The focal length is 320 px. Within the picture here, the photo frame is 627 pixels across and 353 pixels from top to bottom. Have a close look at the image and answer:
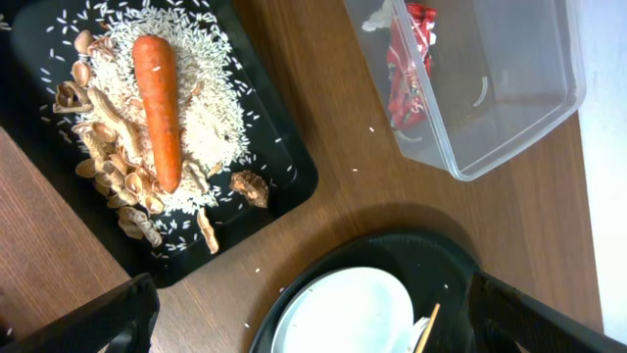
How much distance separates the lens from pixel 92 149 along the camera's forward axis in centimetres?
26.0

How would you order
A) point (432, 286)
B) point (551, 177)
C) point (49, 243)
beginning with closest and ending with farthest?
point (49, 243) < point (432, 286) < point (551, 177)

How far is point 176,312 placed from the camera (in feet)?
1.063

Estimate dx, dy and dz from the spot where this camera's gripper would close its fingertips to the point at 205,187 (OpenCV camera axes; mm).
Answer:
(-103, -24, 208)

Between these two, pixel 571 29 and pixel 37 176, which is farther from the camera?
pixel 571 29

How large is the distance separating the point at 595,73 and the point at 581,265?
329 millimetres

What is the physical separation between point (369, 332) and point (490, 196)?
9.88 inches

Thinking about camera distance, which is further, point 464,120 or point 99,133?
point 464,120

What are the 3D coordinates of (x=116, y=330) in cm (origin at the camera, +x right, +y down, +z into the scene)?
(-4.8, 3.7, 7.6)

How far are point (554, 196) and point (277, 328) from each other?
18.31 inches

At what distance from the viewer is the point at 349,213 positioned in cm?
37.2

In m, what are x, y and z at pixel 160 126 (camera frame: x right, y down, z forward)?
(-0.130, -0.042, 0.266)

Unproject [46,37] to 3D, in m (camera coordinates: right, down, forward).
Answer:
(-0.209, -0.108, 0.245)

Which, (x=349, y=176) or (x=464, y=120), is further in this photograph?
(x=464, y=120)

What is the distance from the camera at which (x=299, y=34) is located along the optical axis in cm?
31.6

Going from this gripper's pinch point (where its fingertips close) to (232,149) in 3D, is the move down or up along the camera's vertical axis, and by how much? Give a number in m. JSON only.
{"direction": "up", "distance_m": 0.060}

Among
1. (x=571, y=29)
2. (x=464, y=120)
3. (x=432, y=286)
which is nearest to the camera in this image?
(x=571, y=29)

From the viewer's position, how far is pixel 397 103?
334 mm

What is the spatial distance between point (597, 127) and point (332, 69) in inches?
16.83

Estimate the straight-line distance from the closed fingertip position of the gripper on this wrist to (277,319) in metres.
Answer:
0.293

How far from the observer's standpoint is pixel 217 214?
0.316 m

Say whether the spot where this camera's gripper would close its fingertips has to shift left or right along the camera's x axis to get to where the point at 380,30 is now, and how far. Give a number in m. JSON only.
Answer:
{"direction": "right", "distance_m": 0.063}

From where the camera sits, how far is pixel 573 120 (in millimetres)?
480

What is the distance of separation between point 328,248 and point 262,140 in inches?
5.80

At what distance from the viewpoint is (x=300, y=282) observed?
353 millimetres

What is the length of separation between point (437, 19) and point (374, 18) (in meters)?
0.116

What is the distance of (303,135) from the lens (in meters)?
0.336
